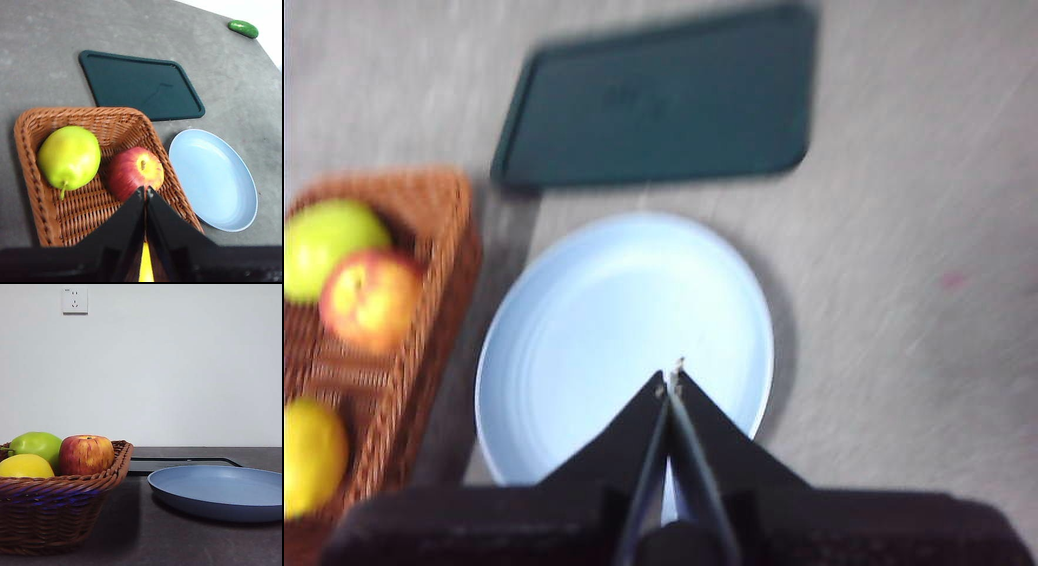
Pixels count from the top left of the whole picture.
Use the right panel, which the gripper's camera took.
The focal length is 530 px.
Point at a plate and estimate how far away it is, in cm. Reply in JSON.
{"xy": [591, 307], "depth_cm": 38.3}
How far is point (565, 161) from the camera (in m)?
0.435
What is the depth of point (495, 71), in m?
0.525
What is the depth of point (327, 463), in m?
0.359
